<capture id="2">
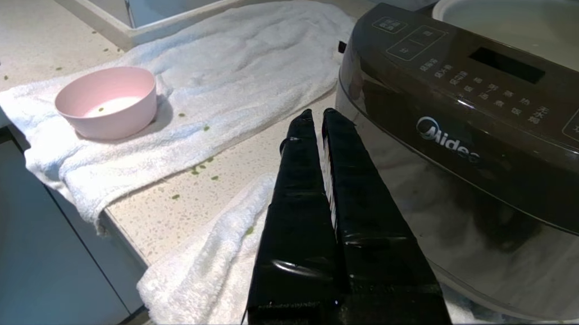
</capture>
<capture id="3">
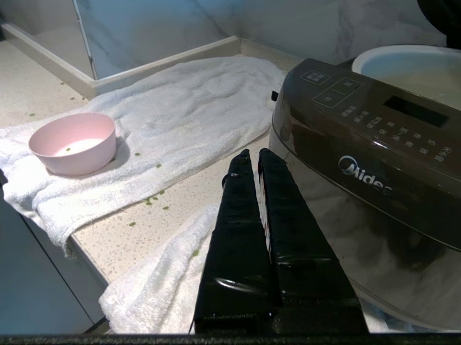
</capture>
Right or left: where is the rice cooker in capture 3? Right
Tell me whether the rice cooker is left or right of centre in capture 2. Right
